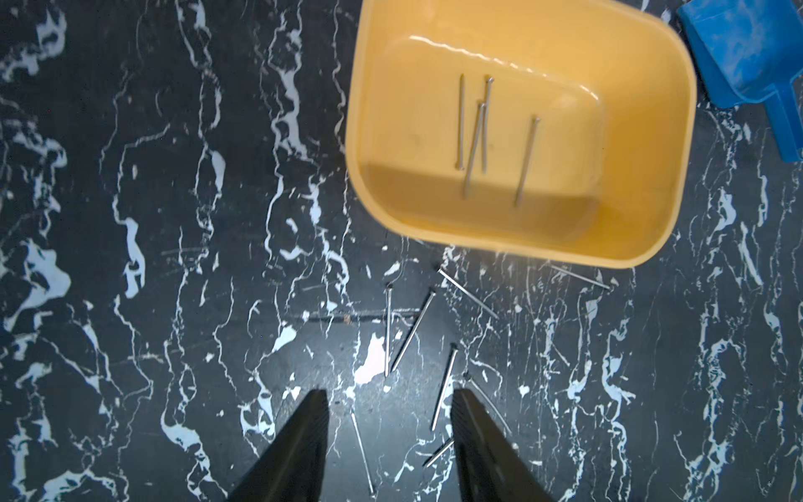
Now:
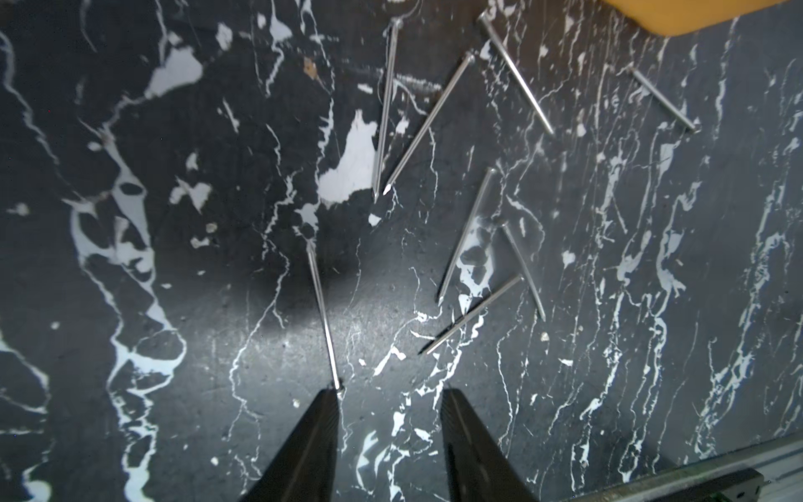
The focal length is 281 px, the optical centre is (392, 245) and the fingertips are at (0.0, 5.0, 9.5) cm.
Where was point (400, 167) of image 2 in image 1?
[400, 357]
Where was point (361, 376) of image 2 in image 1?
[386, 482]
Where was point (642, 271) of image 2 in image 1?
[589, 389]
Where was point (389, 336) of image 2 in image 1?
[402, 456]
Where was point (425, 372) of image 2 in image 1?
[428, 477]
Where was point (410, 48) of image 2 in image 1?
[399, 294]
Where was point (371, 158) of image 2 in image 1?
[382, 356]
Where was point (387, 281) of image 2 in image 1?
[398, 422]
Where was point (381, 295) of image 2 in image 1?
[394, 431]
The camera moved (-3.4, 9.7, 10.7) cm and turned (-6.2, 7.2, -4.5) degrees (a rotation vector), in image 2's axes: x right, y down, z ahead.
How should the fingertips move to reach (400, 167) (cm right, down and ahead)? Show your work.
In image 1: (400, 357)
Lens distortion: small, but non-square pixels can throw off triangulation
Estimated depth ≈ 13.5 cm
Right of the camera ≈ 0.4 cm
Down from the camera ≈ -3.5 cm
From the fingertips = (right, down, depth) - fingertips = (0.4, -3.5, 13.5) - (0.0, 5.0, 9.5) = (0.4, -8.5, 4.0) cm
Is that point where the fingertips would close? no
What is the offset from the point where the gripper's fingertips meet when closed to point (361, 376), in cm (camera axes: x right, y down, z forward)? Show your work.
In image 1: (386, 482)
Lens distortion: small, but non-square pixels can throw off triangulation
Estimated depth ≈ 15.0 cm
Right of the camera ≈ -1.7 cm
Down from the camera ≈ 6.5 cm
From the fingertips = (right, down, depth) - fingertips = (-1.7, 6.5, 15.0) - (0.0, 5.0, 9.5) = (-1.7, 1.5, 5.5) cm
Is that point where the fingertips would close? no
